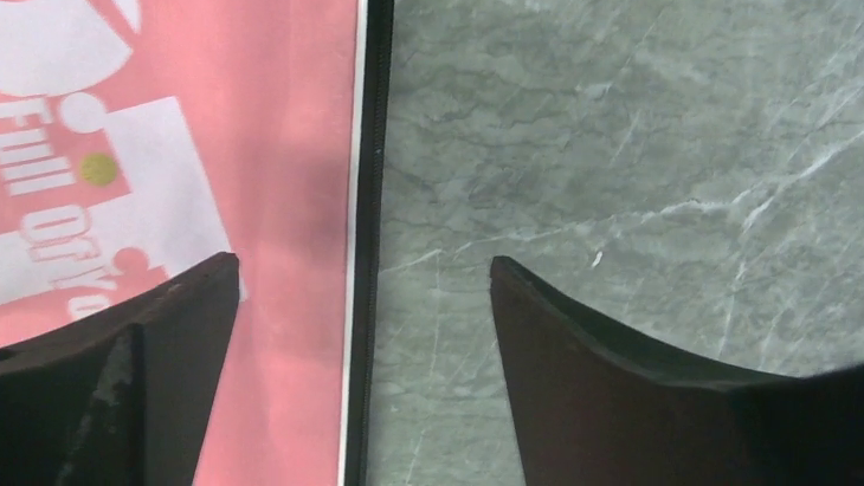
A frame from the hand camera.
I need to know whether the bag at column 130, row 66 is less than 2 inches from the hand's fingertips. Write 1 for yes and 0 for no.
0
